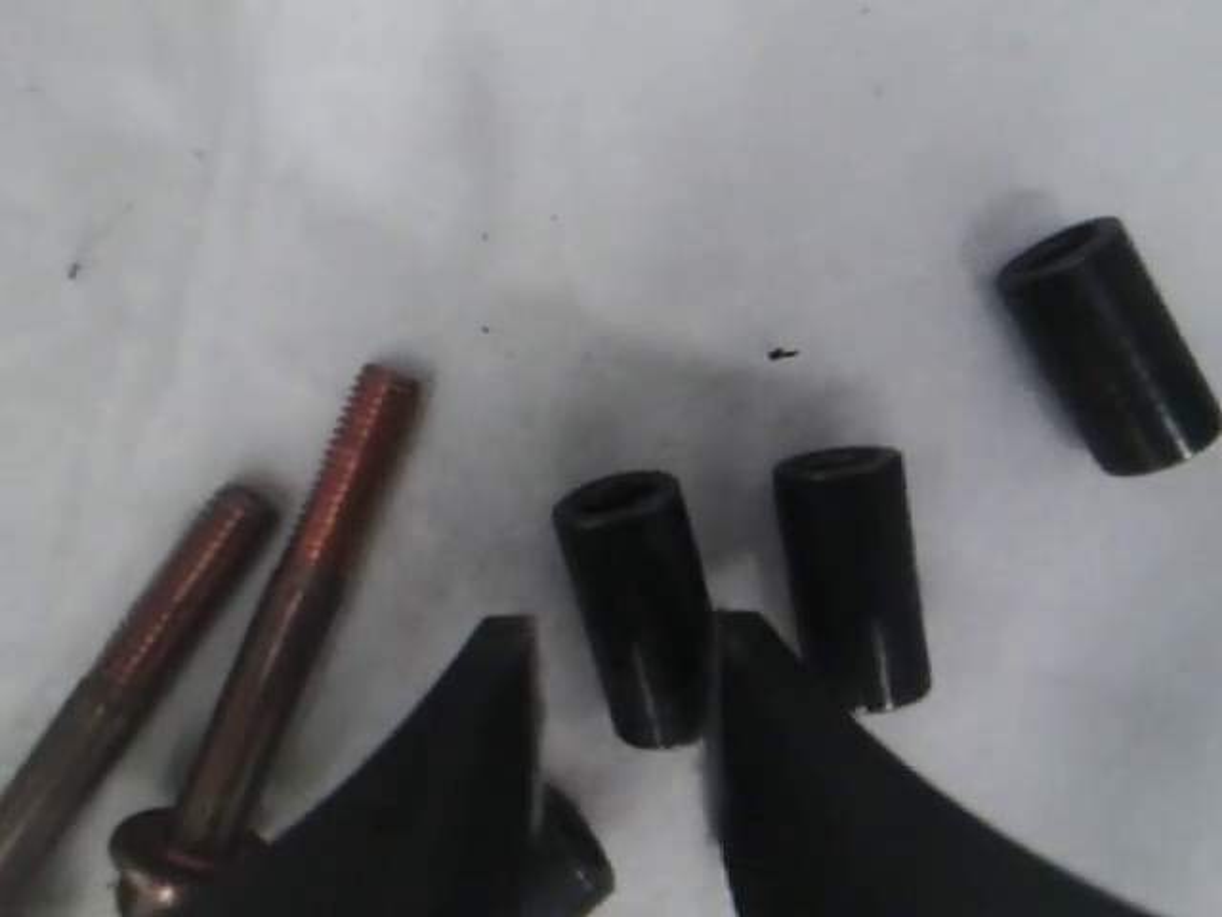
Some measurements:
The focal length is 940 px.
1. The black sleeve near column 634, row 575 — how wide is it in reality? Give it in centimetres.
1.7 centimetres.
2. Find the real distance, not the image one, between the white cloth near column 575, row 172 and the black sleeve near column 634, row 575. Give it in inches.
2.3 inches.
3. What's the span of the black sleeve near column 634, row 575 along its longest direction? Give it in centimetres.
3.8 centimetres.
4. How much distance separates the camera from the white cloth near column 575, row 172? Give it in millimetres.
137 millimetres.
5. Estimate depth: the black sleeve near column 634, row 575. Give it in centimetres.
12.4 centimetres.
